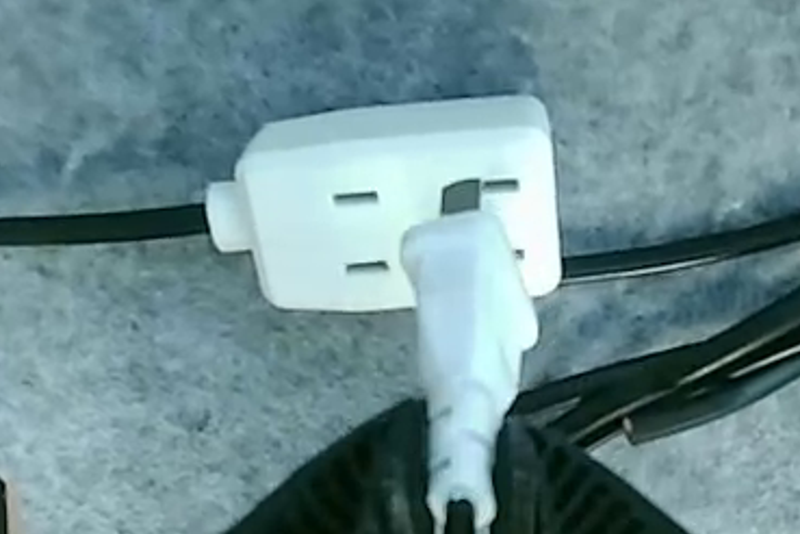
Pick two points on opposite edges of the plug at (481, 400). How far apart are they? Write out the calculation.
Actual size: about 4.2 cm
Edges: (461, 214), (494, 518)
Size in the image = sqrt((494 - 461)^2 + (518 - 214)^2) = 306 px
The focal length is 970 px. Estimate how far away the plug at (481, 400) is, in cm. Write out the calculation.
Depth = focal length * actual size / size in the image = 970 * 4.2 / 306 = 13.3 cm
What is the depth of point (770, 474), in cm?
20.4
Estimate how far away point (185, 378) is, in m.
0.193
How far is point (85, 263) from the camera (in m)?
0.182
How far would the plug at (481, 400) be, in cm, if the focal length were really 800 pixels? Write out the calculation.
Depth = focal length * actual size / size in the image = 800 * 4.2 / 306 = 11.0 cm
